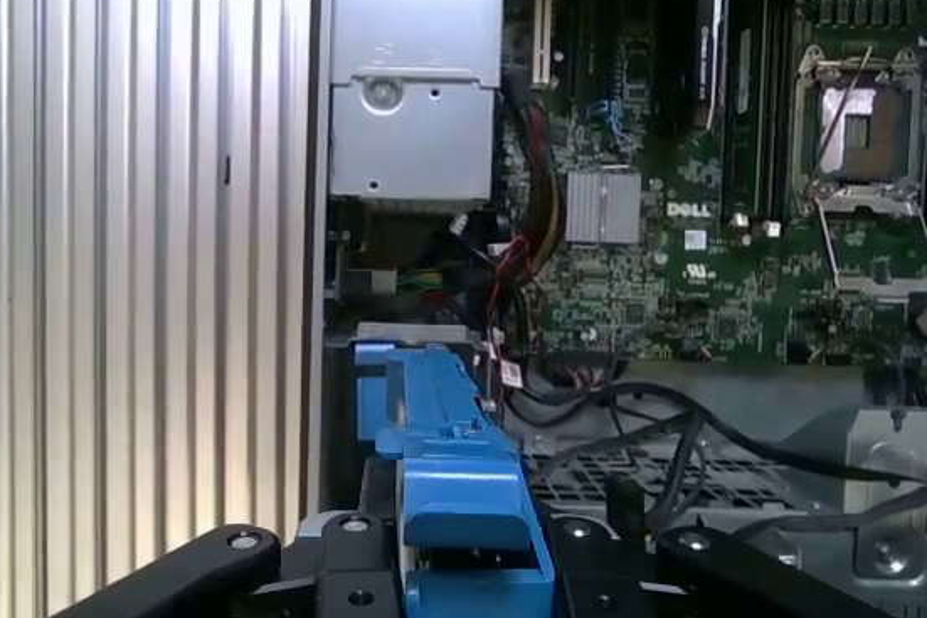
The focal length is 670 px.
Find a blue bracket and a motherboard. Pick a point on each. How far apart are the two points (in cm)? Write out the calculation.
Blue bracket: pixel (465, 497), depth ≈ 10.3 cm
Motherboard: pixel (715, 42), depth ≈ 33.4 cm
Gap in the image plane ≈ 21.8 cm
Depth gap = 33.4 - 10.3 = 23.1 cm
Distance = √(gap in the image plane² + depth gap²) = √(21.8² + 23.1²) = 31.8 cm
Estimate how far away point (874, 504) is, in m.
0.325
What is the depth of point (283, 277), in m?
0.439
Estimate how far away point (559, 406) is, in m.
0.421
